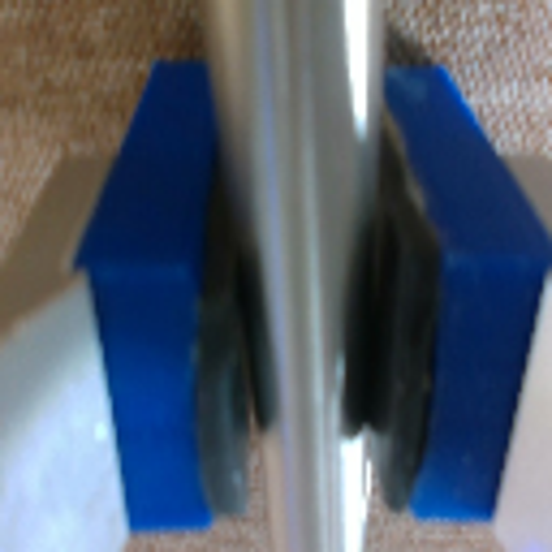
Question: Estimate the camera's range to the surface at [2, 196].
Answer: 8.1 centimeters

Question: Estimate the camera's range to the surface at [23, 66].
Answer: 7.1 centimeters

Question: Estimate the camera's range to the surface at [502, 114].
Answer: 7.0 centimeters

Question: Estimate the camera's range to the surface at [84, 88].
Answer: 7.2 centimeters

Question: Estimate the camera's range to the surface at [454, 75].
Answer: 6.9 centimeters

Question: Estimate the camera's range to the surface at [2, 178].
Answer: 7.9 centimeters

